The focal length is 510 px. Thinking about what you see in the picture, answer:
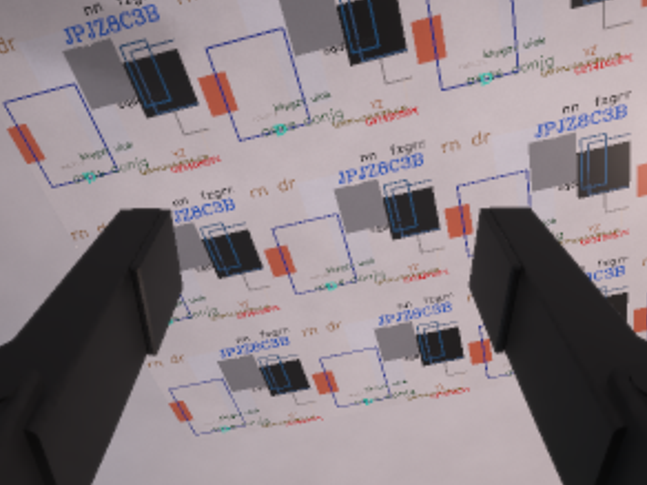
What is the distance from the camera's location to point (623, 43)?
147mm

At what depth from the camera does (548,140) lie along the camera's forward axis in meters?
0.166

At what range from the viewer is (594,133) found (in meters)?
0.165

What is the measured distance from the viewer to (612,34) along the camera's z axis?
146 mm

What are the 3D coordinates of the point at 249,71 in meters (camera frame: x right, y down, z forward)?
(-0.023, -0.054, 0.151)

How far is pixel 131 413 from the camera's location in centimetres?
24.2

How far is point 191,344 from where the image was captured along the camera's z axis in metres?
0.218

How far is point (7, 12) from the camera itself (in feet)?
0.460

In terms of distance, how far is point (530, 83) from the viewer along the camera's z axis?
0.154 meters

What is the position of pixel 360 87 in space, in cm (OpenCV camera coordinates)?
(1.2, -5.0, 15.5)

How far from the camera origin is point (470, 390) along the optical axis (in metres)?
0.237
